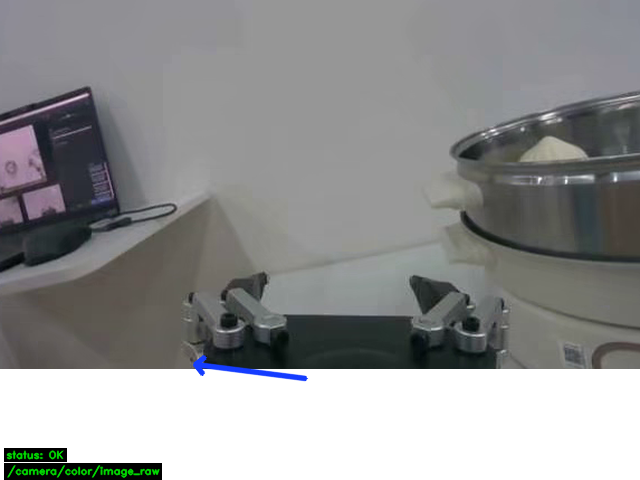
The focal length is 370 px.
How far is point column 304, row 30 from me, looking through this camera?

That's 65.9 centimeters.

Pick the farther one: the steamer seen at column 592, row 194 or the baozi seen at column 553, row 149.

The baozi is further.

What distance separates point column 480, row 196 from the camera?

31.0 centimeters from the camera.

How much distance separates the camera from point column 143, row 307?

Depth: 83.4 centimeters.

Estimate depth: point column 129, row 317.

The depth is 84.6 centimeters.

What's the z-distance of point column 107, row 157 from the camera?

Roughly 73.2 centimeters from the viewpoint.

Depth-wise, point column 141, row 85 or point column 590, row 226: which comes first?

Point column 590, row 226, I think.

